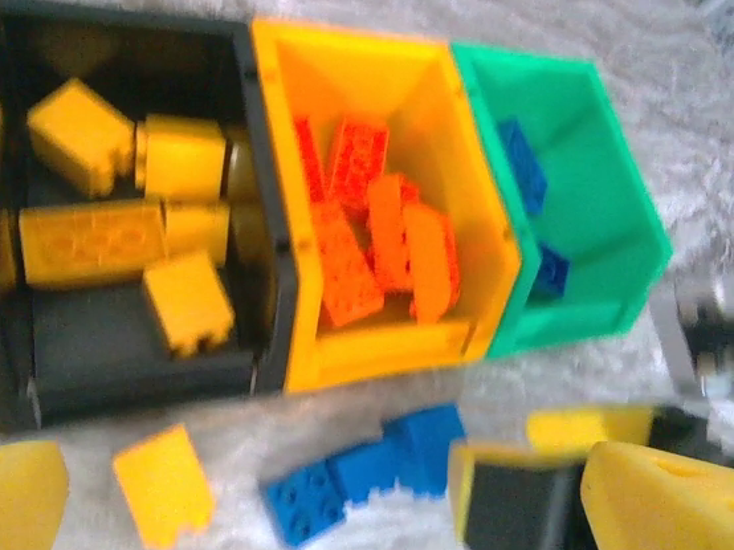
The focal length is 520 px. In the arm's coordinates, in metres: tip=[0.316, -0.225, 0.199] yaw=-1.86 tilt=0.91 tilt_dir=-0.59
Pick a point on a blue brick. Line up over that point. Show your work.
Blue brick: at (305, 504)
Going straight down, the gripper lands at: (198, 486)
Offset right in the image ≈ 0.053 m
Offset up in the image ≈ -0.007 m
Image right, in the arm's axes = (cos(yaw), sin(yaw)) = (cos(-1.86), sin(-1.86)) = (-0.285, -0.958)
Image up, in the arm's axes = (-sin(yaw), cos(yaw)) = (0.958, -0.285)
Move = offset right * image right + offset up * image up = 0.053 * (-0.285, -0.958) + (-0.007) * (0.958, -0.285) = (-0.022, -0.049) m
Target = tip + move = (0.316, -0.225) + (-0.022, -0.049) = (0.294, -0.274) m
Length of the move = sqrt((-0.022)^2 + (-0.049)^2) = 0.054 m
Lined up before the move (within 0.02 m)? 0.054 >= 0.02, so no
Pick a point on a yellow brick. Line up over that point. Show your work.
Yellow brick: at (160, 477)
Going straight down, the gripper lands at: (198, 486)
Offset right in the image ≈ -0.016 m
Offset up in the image ≈ 0.002 m
Image right, in the arm's axes = (cos(yaw), sin(yaw)) = (cos(-1.86), sin(-1.86)) = (-0.285, -0.958)
Image up, in the arm's axes = (-sin(yaw), cos(yaw)) = (0.958, -0.285)
Move = offset right * image right + offset up * image up = -0.016 * (-0.285, -0.958) + 0.002 * (0.958, -0.285) = (0.006, 0.015) m
Target = tip + move = (0.316, -0.225) + (0.006, 0.015) = (0.322, -0.210) m
Length of the move = sqrt(0.006^2 + 0.015^2) = 0.016 m
Lined up before the move (within 0.02 m)? 0.016 < 0.02, so yes
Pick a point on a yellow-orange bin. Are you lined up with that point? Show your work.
Yellow-orange bin: at (323, 73)
Going straight down, the gripper lands at: (198, 486)
Offset right in the image ≈ 0.045 m
Offset up in the image ≈ 0.215 m
Image right, in the arm's axes = (cos(yaw), sin(yaw)) = (cos(-1.86), sin(-1.86)) = (-0.285, -0.958)
Image up, in the arm's axes = (-sin(yaw), cos(yaw)) = (0.958, -0.285)
Move = offset right * image right + offset up * image up = 0.045 * (-0.285, -0.958) + 0.215 * (0.958, -0.285) = (0.193, -0.104) m
Target = tip + move = (0.316, -0.225) + (0.193, -0.104) = (0.509, -0.329) m
Length of the move = sqrt(0.193^2 + (-0.104)^2) = 0.219 m
Lined up (within 0.02 m)? 0.219 >= 0.02, so no
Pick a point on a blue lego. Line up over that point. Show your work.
Blue lego: at (529, 175)
Going straight down, the gripper lands at: (198, 486)
Offset right in the image ≈ 0.208 m
Offset up in the image ≈ 0.203 m
Image right, in the arm's axes = (cos(yaw), sin(yaw)) = (cos(-1.86), sin(-1.86)) = (-0.285, -0.958)
Image up, in the arm's axes = (-sin(yaw), cos(yaw)) = (0.958, -0.285)
Move = offset right * image right + offset up * image up = 0.208 * (-0.285, -0.958) + 0.203 * (0.958, -0.285) = (0.135, -0.257) m
Target = tip + move = (0.316, -0.225) + (0.135, -0.257) = (0.451, -0.482) m
Length of the move = sqrt(0.135^2 + (-0.257)^2) = 0.290 m
Lined up before the move (within 0.02 m)? 0.290 >= 0.02, so no
